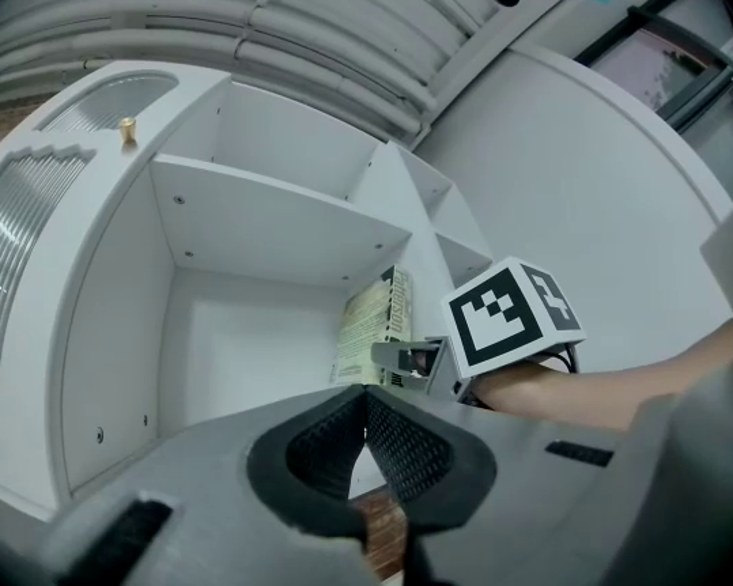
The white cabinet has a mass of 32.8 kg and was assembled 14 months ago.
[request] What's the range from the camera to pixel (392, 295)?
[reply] 292 mm
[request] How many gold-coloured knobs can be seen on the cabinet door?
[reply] There is one gold-coloured knob.
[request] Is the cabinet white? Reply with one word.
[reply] Yes
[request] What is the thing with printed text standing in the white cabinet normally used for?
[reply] Reading
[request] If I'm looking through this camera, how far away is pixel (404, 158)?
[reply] 495 mm
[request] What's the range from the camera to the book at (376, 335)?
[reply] 289 mm
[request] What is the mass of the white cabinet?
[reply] 32.8 kg
